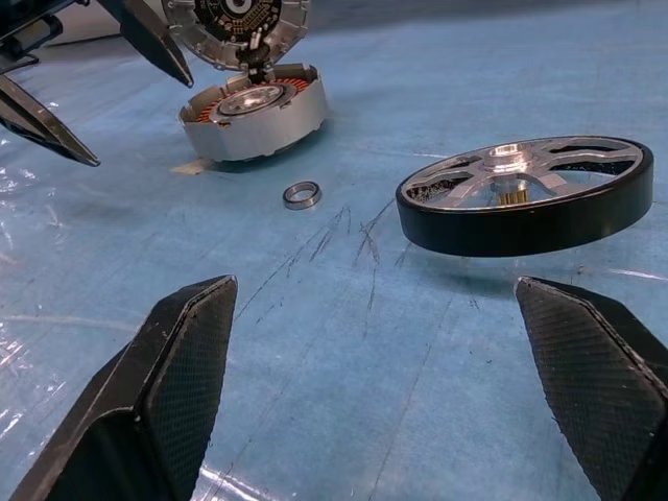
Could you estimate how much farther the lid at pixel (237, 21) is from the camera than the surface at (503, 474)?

Roughly 174 millimetres.

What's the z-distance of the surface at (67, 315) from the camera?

Roughly 189 millimetres.

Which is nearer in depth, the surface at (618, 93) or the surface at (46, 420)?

That's the surface at (46, 420).

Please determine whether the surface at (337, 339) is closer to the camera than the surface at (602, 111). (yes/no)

yes

